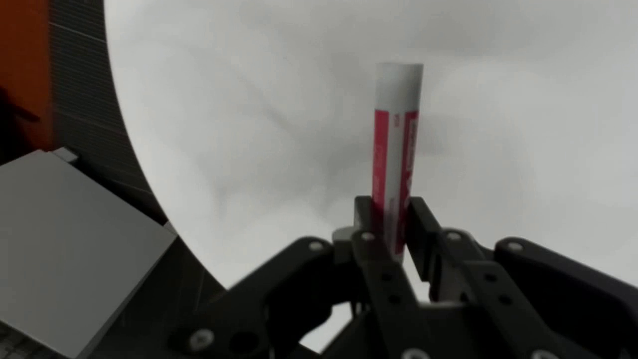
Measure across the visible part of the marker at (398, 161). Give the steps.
Real size ≈ 1.7 cm
Edge pixels: (373, 160), (413, 162)
Size in the image = √((413 - 373)² + (162 - 160)²) = 40 px
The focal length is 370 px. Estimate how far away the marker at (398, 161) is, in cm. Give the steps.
Depth = focal length · real size / size in the image = 370 · 1.7 / 40 = 15.7 cm
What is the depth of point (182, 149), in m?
0.32
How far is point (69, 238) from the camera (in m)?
0.92
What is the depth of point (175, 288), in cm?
142.1
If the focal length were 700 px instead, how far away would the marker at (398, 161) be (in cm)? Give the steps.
Depth = focal length · real size / size in the image = 700 · 1.7 / 40 = 29.8 cm
